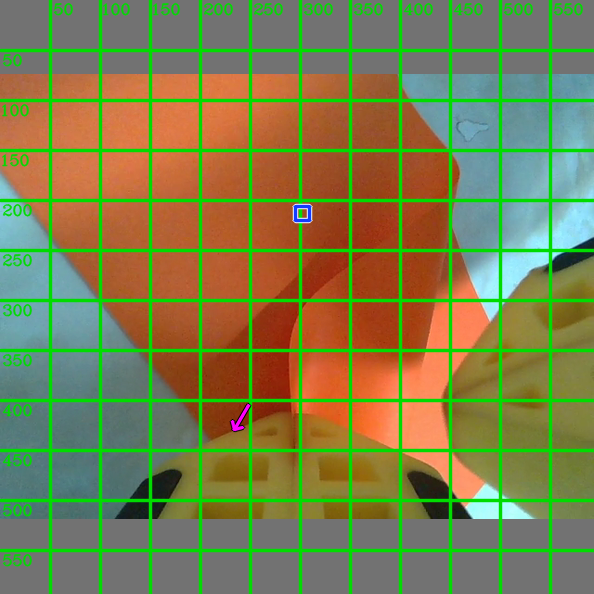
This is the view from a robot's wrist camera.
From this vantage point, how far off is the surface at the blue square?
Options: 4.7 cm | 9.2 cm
9.2 cm
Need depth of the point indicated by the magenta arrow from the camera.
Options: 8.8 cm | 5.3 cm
8.8 cm
